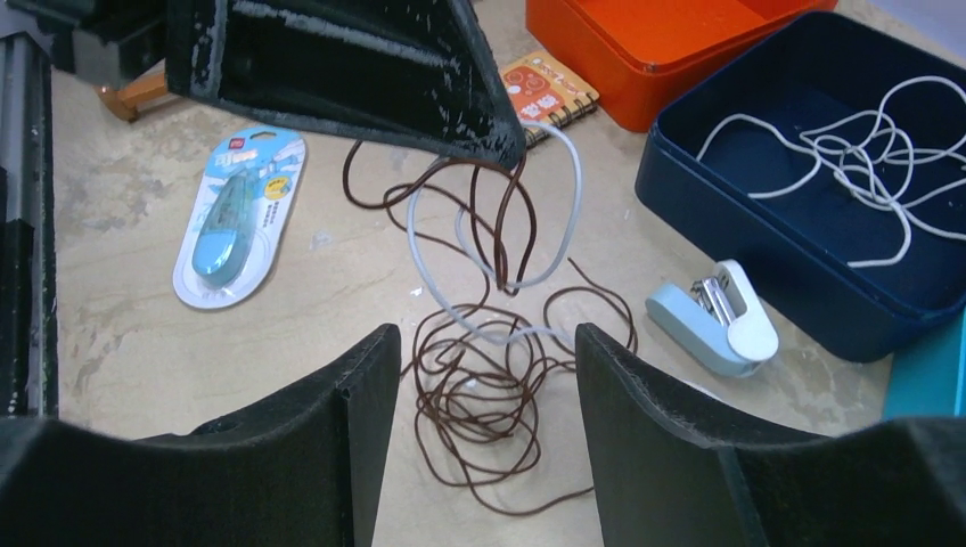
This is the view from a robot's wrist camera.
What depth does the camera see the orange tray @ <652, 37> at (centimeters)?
42.9 centimeters
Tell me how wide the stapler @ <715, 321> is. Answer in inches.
1.9 inches
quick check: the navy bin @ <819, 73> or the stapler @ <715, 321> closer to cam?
The stapler
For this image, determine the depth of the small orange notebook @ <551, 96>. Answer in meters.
0.386 meters
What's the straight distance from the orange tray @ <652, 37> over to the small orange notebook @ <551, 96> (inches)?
4.9 inches
